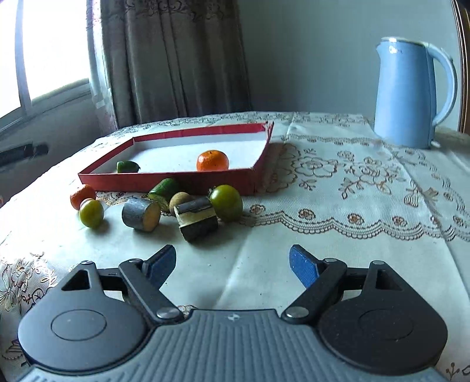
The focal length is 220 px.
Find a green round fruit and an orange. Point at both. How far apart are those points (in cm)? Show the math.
Green round fruit: at (226, 199), depth ≈ 20.7 cm
Orange: at (211, 159), depth ≈ 28.0 cm
Difference in the image plane ≈ 5.4 cm
Depth difference = 28.0 − 20.7 = 7.3 cm
Total distance = √(difference in the image plane² + depth difference²) = √(5.4² + 7.3²) = 9.1 cm
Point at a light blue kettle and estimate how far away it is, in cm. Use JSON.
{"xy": [407, 118], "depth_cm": 31.4}
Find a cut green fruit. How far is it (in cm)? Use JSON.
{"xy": [124, 166], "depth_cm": 32.8}
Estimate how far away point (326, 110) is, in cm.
101.6
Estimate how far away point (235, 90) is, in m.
1.265
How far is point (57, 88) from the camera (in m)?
0.697
